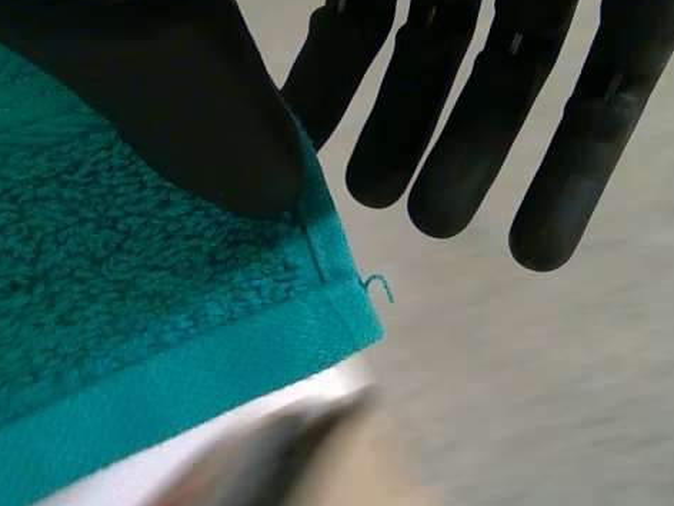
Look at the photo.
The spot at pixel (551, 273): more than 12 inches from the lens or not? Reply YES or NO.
YES

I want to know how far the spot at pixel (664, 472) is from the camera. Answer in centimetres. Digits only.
52.6

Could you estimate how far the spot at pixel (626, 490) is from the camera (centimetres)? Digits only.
54.0

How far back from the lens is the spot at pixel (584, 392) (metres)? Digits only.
0.534

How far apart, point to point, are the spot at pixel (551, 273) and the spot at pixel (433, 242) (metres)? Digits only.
0.116

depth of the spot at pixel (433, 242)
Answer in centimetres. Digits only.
54.8

